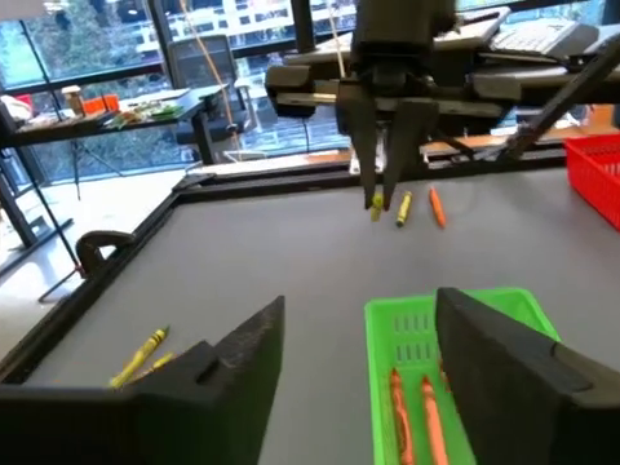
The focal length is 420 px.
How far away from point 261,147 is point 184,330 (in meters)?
3.01

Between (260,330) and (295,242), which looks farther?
(295,242)

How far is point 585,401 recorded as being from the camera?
5.4 cm

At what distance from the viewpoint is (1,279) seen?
237.9cm

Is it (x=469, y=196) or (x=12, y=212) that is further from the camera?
(x=12, y=212)

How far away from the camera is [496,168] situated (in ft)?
1.93

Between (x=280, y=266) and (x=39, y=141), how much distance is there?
1942 millimetres

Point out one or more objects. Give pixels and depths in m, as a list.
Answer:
- table [220, 260]: 0.502 m
- green tray [528, 308]: 0.272 m

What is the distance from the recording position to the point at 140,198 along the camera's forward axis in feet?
10.34

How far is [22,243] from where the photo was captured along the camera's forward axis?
2692 millimetres

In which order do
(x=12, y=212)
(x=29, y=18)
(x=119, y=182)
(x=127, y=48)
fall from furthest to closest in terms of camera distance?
(x=119, y=182)
(x=127, y=48)
(x=29, y=18)
(x=12, y=212)

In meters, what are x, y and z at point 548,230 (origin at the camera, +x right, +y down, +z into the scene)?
(0.256, -0.002, 0.445)

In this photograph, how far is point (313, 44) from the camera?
1.03 meters

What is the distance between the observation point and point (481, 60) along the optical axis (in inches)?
35.94

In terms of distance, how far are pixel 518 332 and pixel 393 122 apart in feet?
0.81

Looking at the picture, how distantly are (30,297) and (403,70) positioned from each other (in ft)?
7.97

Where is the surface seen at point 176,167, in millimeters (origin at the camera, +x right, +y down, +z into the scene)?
(-1123, -548, 3516)

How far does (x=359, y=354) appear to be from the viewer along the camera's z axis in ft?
1.10
